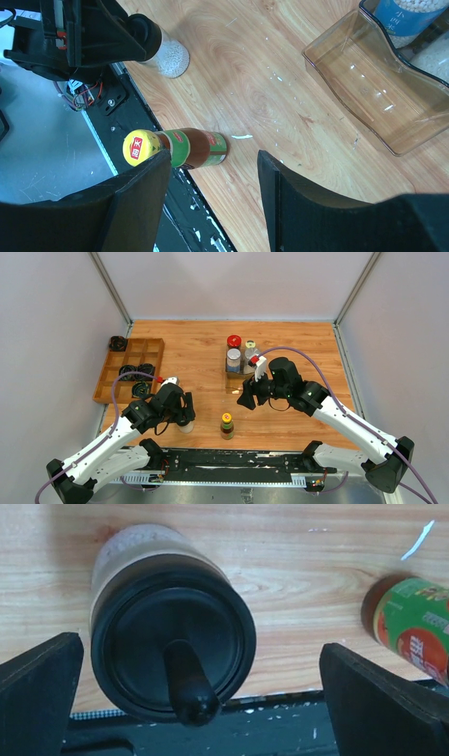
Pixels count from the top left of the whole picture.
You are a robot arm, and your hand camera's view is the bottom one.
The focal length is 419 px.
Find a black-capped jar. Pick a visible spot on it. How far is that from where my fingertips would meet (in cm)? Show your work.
Where the fingertips would meet: at (198, 649), depth ≈ 14.9 cm
Black-capped jar: at (170, 622), depth ≈ 14.6 cm
Forward = object depth − fingertip depth = 14.6 − 14.9 = -0.3 cm
Right of the fingertips ≈ -1.0 cm
Down from the fingertips ≈ -1.0 cm
Distance = √(forward² + right² + down²) = √((-0.3)² + (-1.0)² + (-1.0)²) = 1.4 cm
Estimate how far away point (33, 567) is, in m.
0.24
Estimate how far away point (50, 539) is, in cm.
23.5
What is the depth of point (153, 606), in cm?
14.3
